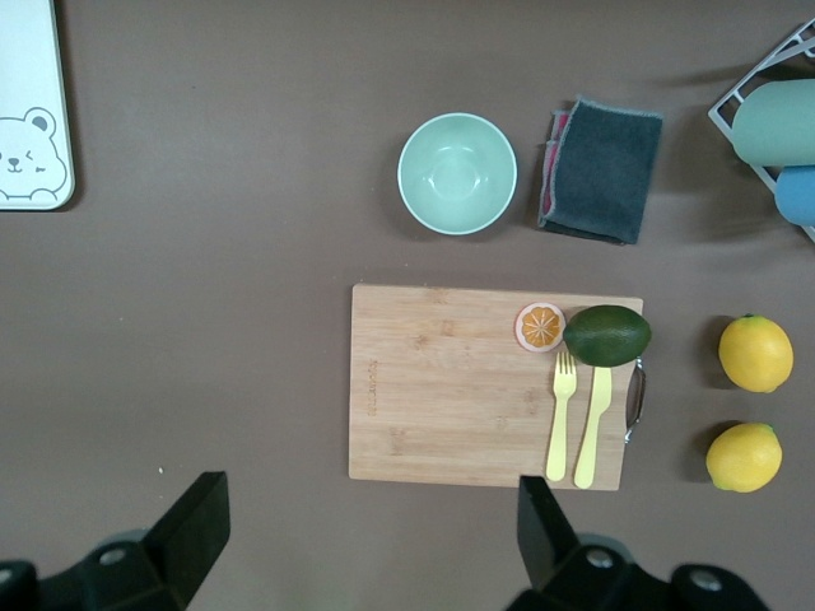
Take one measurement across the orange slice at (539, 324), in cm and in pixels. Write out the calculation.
True size: about 5.7 cm
Edge pixels: (539, 302), (539, 351)
Apparent size = 351 - 302 = 49 px
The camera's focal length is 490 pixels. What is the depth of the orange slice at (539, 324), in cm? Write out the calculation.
Depth = focal length * true size / apparent size = 490 * 5.7 / 49 = 57.0 cm
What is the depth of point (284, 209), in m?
0.56
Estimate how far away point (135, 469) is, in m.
0.62
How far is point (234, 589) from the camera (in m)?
0.65
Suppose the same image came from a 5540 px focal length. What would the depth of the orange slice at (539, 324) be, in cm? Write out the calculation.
Depth = focal length * true size / apparent size = 5540 * 5.7 / 49 = 644.4 cm
